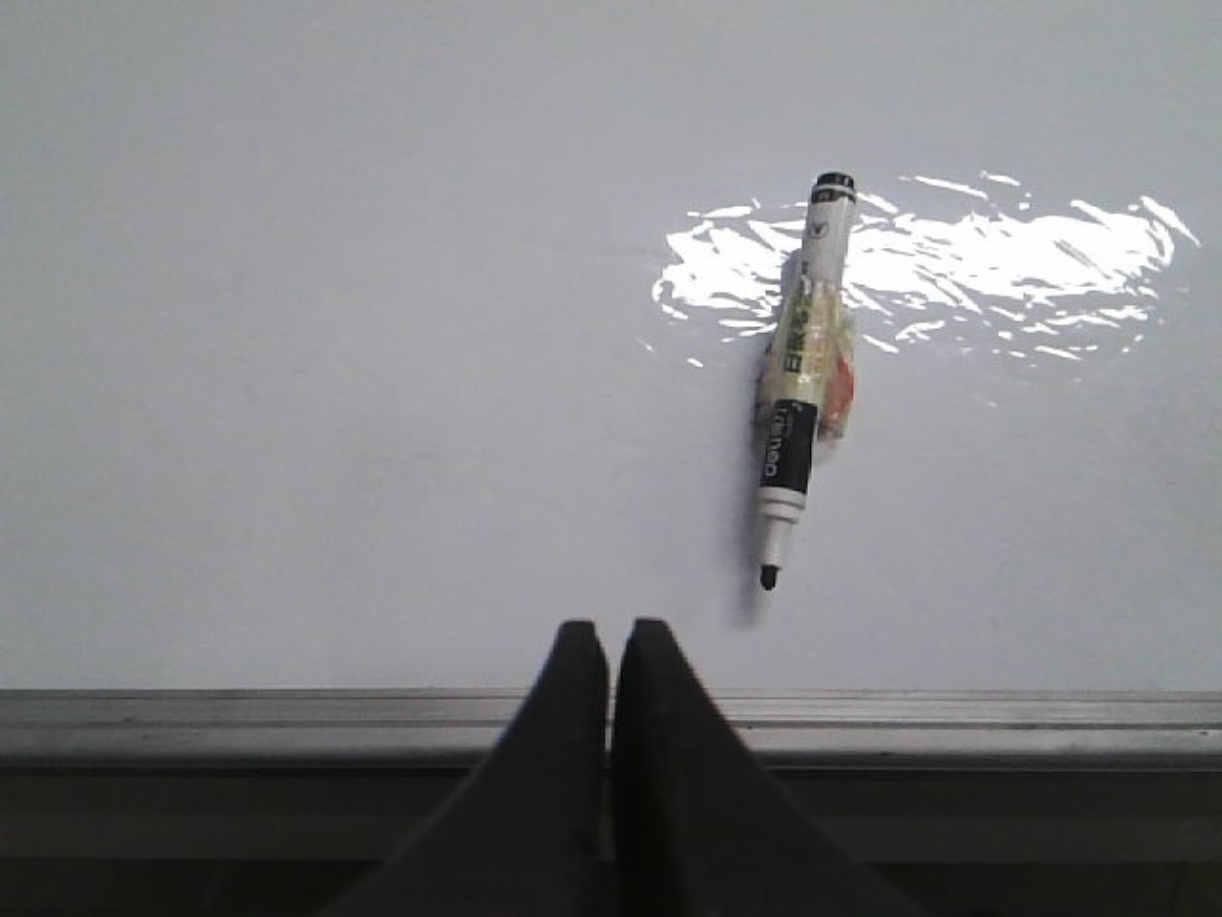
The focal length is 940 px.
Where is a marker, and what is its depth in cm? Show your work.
Position in the image: (808, 377)
Edge pixels: (762, 380), (850, 382)
Size in the image = sqrt((850 - 762)^2 + (382 - 380)^2) = 88 px
True size: about 2.8 cm
Depth = focal length * true size / size in the image = 940 * 2.8 / 88 = 29.9 cm
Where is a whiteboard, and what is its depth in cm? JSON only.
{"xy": [388, 295], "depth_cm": 32.5}
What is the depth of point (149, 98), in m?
0.350
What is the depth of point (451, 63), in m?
0.357
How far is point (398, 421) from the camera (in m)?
0.309
